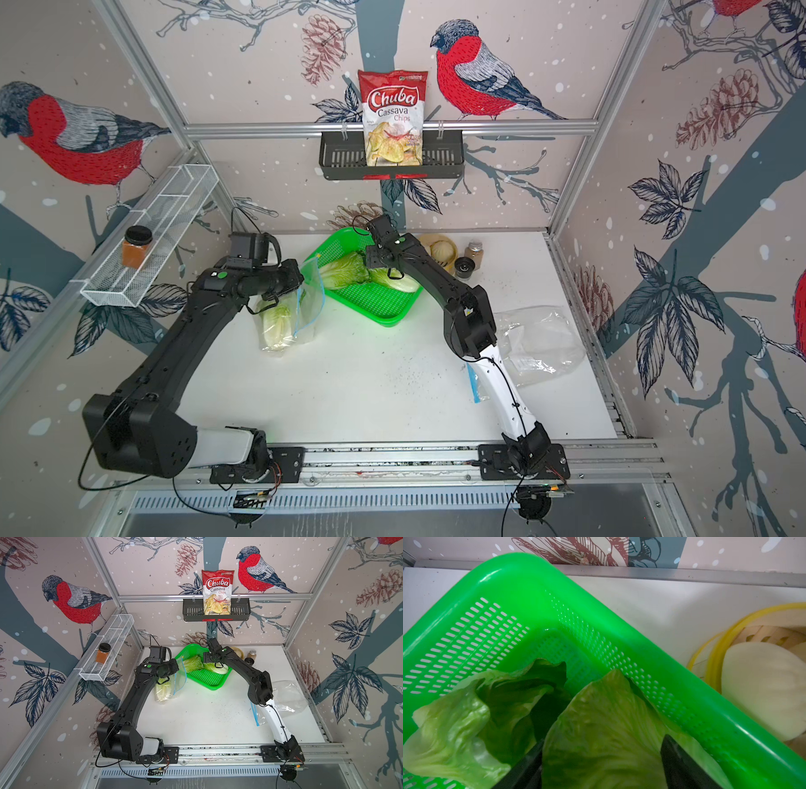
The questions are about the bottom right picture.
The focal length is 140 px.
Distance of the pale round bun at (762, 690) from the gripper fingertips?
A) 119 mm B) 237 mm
A
